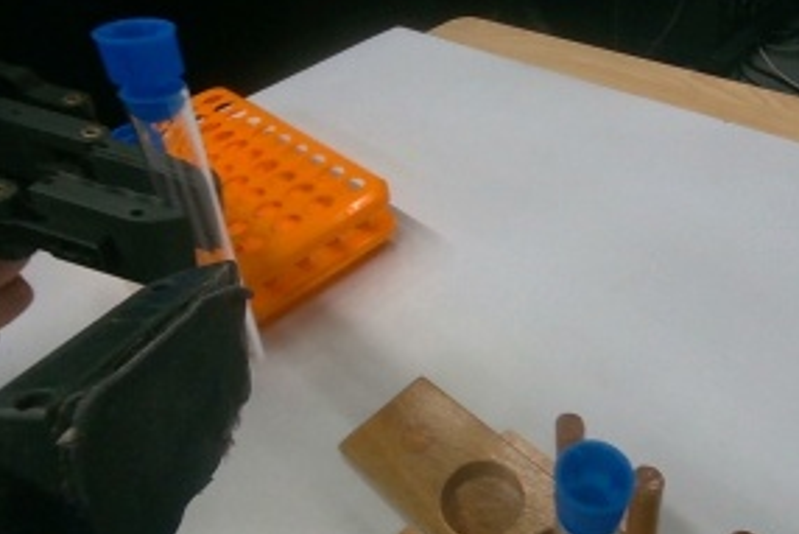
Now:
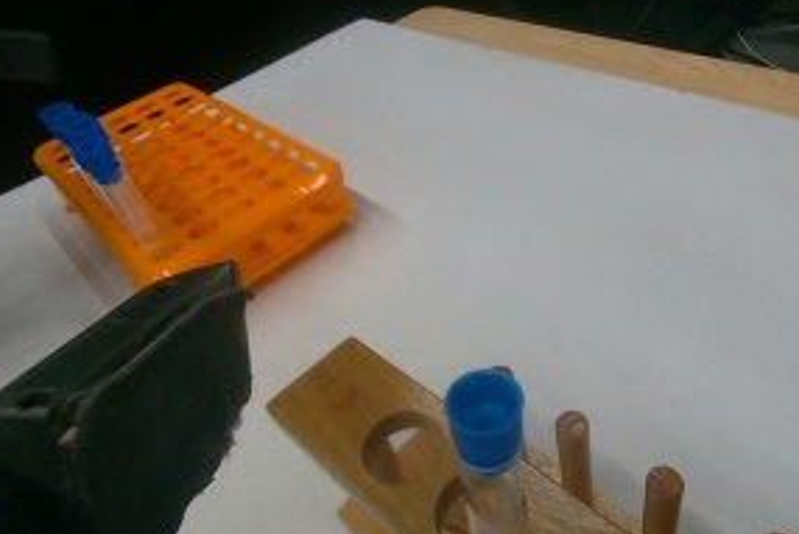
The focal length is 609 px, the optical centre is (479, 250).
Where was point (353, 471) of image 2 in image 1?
[433, 521]
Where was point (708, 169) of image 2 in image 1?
[753, 203]
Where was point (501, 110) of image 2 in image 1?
[541, 130]
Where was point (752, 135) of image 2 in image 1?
[798, 170]
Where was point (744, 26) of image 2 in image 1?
[766, 42]
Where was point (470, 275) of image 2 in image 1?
[515, 301]
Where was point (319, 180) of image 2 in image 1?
[366, 198]
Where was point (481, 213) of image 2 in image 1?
[524, 238]
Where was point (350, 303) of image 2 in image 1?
[394, 324]
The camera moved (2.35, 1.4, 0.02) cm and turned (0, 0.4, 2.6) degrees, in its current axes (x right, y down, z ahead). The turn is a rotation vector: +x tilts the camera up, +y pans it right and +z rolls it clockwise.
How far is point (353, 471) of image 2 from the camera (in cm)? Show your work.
Same point in image 1: (433, 521)
Lens distortion: small
Corrected for the turn = (433, 521) rotated by (0, -0.4, -2.6) degrees = (441, 523)
Disparity in x = 441 - 353 = 88 px
Pixels from centre = 441 - 479 = -38 px
Depth = (focal length · move right - pixels from centre · move ahead) / disparity = (609 · 2.35 - (-38) · 0.02) / 88 = (1431.15 - (-0.76)) / 88 = 1431.91 / 88 = 16.3 cm
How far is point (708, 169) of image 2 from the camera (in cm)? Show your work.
Same point in image 1: (753, 203)
Lens distortion: small
Corrected for the turn = (753, 203) rotated by (0, -0.4, -2.6) degrees = (746, 191)
Disparity in x = 746 - 708 = 38 px
Pixels from centre = 746 - 479 = 267 px
Depth = (focal length · move right - pixels from centre · move ahead) / disparity = (609 · 2.35 - 267 · 0.02) / 38 = (1431.15 - 5.34) / 38 = 1425.81 / 38 = 37.5 cm
